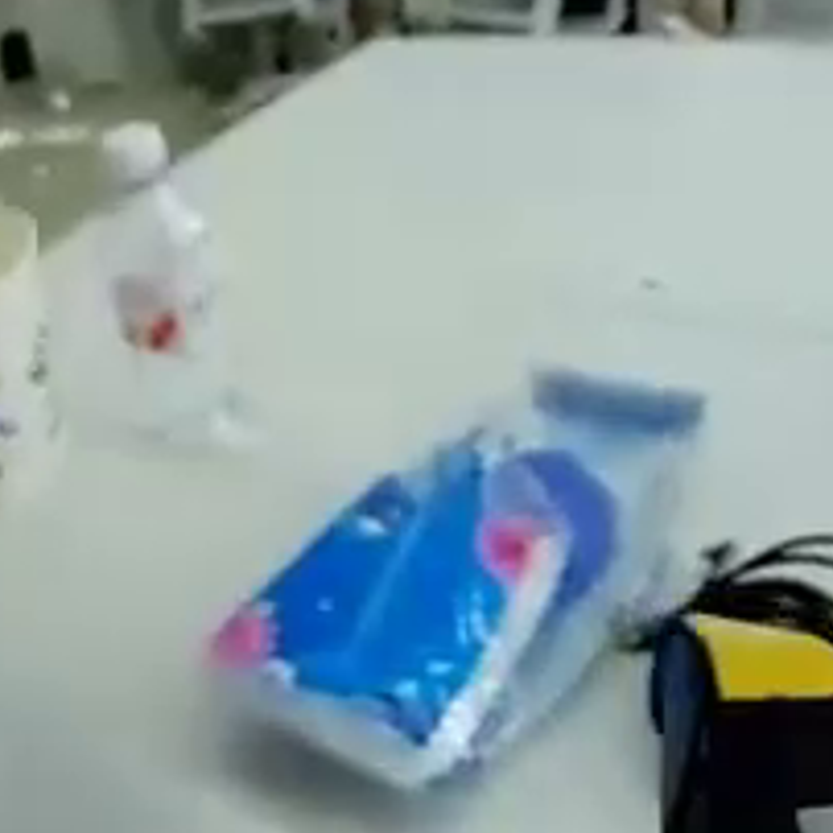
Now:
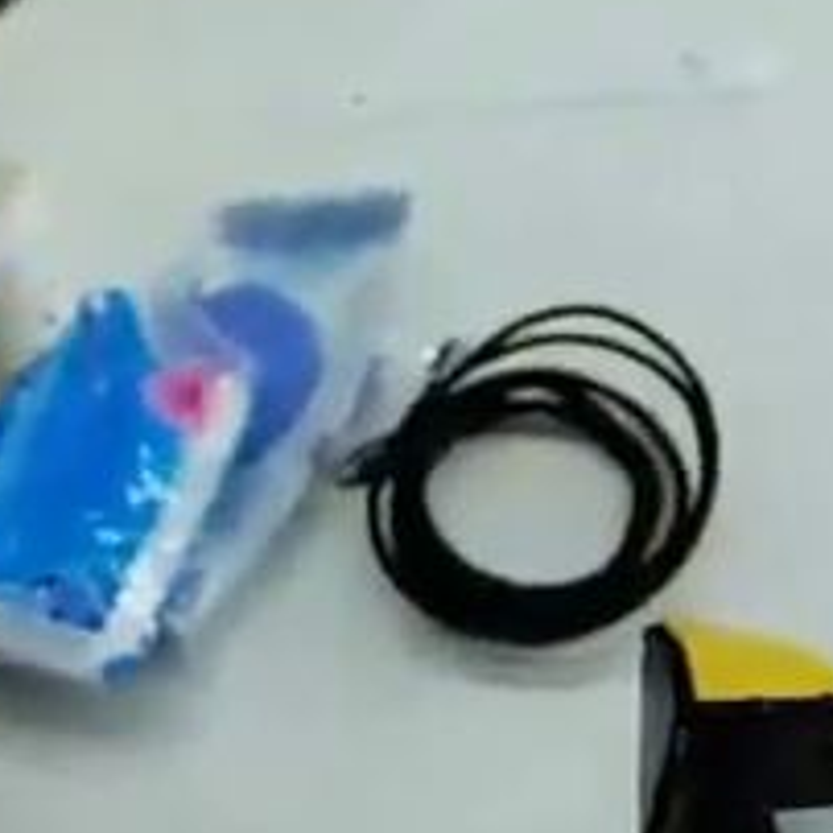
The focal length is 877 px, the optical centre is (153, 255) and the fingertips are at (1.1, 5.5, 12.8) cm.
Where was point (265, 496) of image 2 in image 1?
[564, 652]
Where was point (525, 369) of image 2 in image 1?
[783, 579]
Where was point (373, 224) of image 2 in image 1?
[671, 420]
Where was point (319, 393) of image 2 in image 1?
[616, 568]
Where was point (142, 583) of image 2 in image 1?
[462, 712]
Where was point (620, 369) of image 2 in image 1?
out of view
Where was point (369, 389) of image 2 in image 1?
[658, 573]
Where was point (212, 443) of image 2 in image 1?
[528, 597]
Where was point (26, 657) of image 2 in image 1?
[360, 763]
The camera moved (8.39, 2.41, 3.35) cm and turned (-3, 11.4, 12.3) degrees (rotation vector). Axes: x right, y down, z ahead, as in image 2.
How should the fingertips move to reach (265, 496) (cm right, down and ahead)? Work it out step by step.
In image 1: (564, 652)
Lens distortion: too large to triangulate
Depth by eye ≈ 27.1 cm
Right of the camera ≈ 3.6 cm
Down from the camera ≈ 7.7 cm
Offset = (right, down, depth) - fingertips = (3.6, 7.7, 27.1) - (1.1, 5.5, 12.8) = (2.5, 2.2, 14.3) cm
Between the fingers? no
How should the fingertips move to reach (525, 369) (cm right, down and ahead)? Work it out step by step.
In image 1: (783, 579)
Lens distortion: too large to triangulate
Depth by eye ≈ 27.1 cm
Right of the camera ≈ 12.4 cm
Down from the camera ≈ 3.8 cm
Offset = (right, down, depth) - fingertips = (12.4, 3.8, 27.1) - (1.1, 5.5, 12.8) = (11.3, -1.7, 14.3) cm
Between the fingers? no
